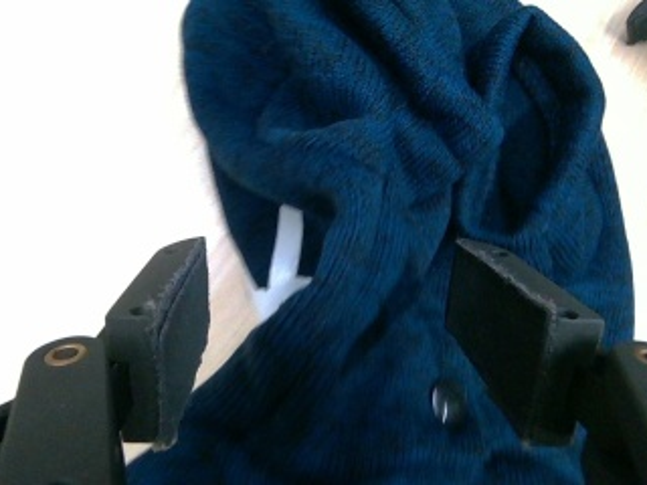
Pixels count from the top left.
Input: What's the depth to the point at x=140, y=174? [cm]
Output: About 17.6 centimetres
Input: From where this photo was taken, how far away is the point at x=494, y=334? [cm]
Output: About 9.0 centimetres
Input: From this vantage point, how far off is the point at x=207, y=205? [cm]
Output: About 17.7 centimetres
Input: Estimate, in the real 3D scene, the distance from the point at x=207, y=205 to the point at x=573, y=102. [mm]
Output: About 158 millimetres
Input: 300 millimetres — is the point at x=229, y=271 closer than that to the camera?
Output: Yes
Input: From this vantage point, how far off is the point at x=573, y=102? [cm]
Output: About 19.0 centimetres
